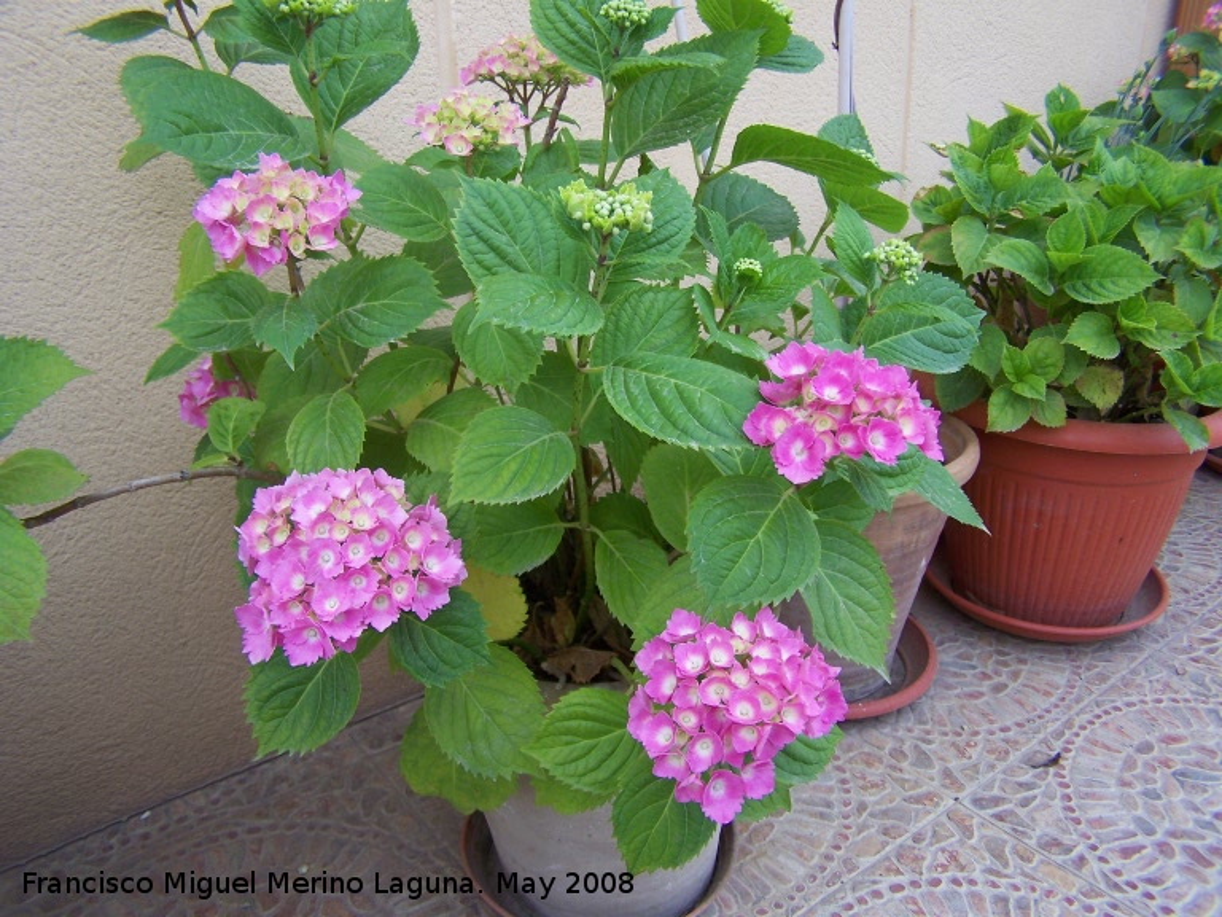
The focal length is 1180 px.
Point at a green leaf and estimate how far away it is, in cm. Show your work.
Position in the image: (214, 120)
Edge pixels: (124, 77), (307, 150)
Size in pixels = √((307 - 124)² + (150 - 77)²) = 197 px
Real size ≈ 12.7 cm
Depth = focal length × real size / size in pixels = 1180 × 12.7 / 197 = 76.1 cm
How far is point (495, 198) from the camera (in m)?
0.722
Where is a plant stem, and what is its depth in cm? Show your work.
Position in the image: (142, 484)
Edge pixels: (21, 522), (279, 475)
Size in pixels = √((279 - 21)² + (522 - 475)²) = 262 px
Real size ≈ 17.4 cm
Depth = focal length × real size / size in pixels = 1180 × 17.4 / 262 = 78.4 cm
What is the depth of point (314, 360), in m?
0.847
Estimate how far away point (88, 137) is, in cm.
89.4
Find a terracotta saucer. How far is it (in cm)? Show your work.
Position in the image: (519, 908)
Edge pixels: (465, 866), (729, 873)
Size in pixels = √((729 - 465)² + (873 - 866)²) = 264 px
Real size ≈ 22.1 cm
Depth = focal length × real size / size in pixels = 1180 × 22.1 / 264 = 98.8 cm
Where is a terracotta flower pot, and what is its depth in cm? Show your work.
Position in the image: (898, 559)
Edge pixels: (850, 715), (965, 425)
Size in pixels = √((965 - 850)² + (715 - 425)²) = 312 px
Real size ≈ 28.8 cm
Depth = focal length × real size / size in pixels = 1180 × 28.8 / 312 = 108.9 cm
